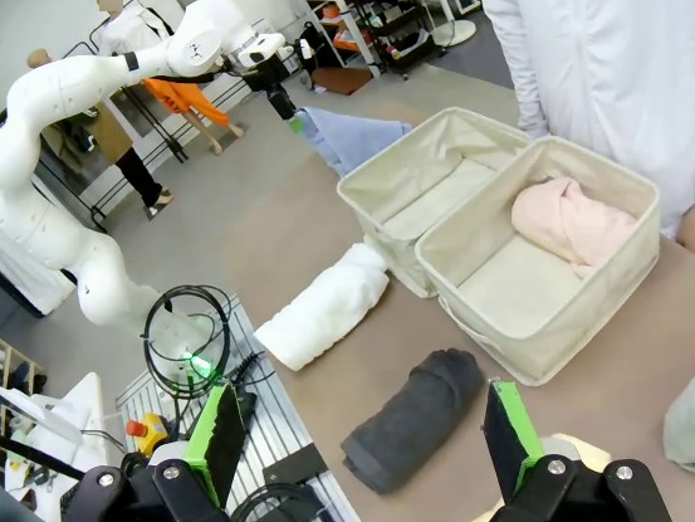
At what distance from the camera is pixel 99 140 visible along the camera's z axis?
10.567 ft

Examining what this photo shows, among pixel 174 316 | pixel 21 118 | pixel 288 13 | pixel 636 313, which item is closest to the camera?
pixel 636 313

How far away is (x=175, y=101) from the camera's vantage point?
3.546 metres

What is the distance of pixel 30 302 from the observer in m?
3.751

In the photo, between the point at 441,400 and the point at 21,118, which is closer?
the point at 441,400

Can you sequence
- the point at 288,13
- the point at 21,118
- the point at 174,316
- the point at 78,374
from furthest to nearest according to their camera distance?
the point at 288,13, the point at 78,374, the point at 174,316, the point at 21,118

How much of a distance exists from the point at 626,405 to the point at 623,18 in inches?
18.86

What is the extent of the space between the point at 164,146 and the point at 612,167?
435.9 centimetres

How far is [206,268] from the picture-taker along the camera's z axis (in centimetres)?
270.5

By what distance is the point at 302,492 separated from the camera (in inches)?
29.03

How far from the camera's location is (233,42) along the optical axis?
78.0 cm

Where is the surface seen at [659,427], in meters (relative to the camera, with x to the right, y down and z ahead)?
(0.370, 0.200, 0.429)

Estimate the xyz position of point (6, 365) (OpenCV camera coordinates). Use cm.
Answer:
(-256.2, 77.9, 268.2)

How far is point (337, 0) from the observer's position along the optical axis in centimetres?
278.6

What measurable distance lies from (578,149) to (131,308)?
864 millimetres

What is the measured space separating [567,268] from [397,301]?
27.5cm

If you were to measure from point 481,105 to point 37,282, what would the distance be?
12.997ft

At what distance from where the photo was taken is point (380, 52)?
310.5cm

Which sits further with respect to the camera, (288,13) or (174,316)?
(288,13)

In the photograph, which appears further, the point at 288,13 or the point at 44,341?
the point at 288,13

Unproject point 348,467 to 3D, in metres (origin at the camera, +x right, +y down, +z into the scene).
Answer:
(0.000, 0.266, 0.549)

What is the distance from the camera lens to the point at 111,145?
3.255 meters

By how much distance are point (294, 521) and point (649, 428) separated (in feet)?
1.930
